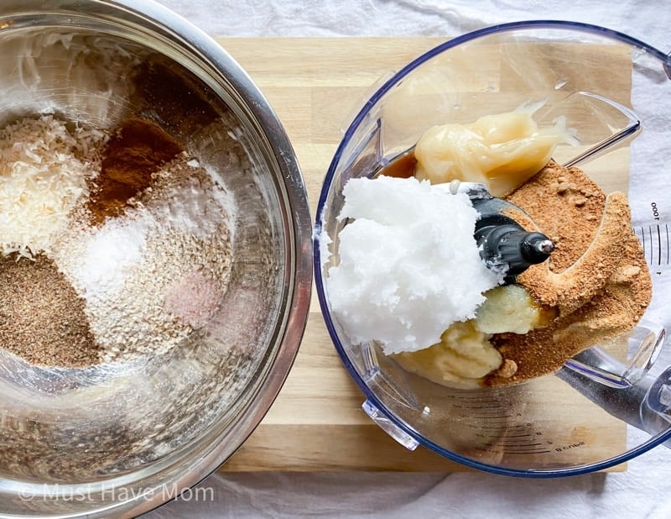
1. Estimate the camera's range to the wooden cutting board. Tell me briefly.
About 49.3 cm.
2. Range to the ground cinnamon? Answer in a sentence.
The ground cinnamon sits about 49.5 cm away.
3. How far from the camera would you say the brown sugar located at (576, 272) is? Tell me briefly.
Close to 43.1 cm.
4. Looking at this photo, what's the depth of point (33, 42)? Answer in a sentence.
It's 46.5 cm away.
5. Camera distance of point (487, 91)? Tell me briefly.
Depth: 46.3 cm.
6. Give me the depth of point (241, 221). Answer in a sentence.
Point (241, 221) sits about 48.3 cm away.
